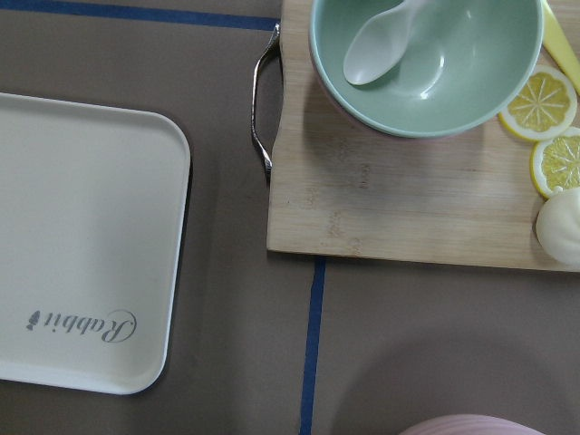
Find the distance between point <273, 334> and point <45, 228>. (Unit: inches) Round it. 8 in
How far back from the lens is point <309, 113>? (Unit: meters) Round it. 0.32 m
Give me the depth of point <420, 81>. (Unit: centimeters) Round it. 30 cm
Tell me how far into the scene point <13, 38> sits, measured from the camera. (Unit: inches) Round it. 13 in
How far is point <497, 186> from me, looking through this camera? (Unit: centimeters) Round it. 32 cm
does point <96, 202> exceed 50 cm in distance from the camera no
